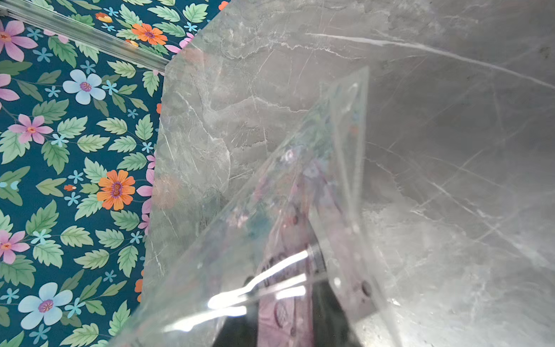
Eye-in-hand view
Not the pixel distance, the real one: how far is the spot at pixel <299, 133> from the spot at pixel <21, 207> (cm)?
The 3D distance between the spot at pixel <299, 133> and the spot at pixel <21, 207> comes to 67.8 cm.

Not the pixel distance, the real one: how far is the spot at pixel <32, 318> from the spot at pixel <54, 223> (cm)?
The 3D distance between the spot at pixel <32, 318> and the spot at pixel <54, 223> comes to 19.2 cm.

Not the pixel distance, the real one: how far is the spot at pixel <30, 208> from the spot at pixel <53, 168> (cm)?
The 3D distance between the spot at pixel <30, 208> and the spot at pixel <53, 168> comes to 9.5 cm.

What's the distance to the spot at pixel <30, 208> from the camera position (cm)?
The estimated depth of the spot at pixel <30, 208> from the camera is 56.9 cm.

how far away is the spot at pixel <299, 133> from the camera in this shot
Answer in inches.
In this image, the depth of the spot at pixel <299, 133> is roughly 12.3 in.

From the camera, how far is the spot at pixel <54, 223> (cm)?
The depth of the spot at pixel <54, 223> is 59.9 cm.

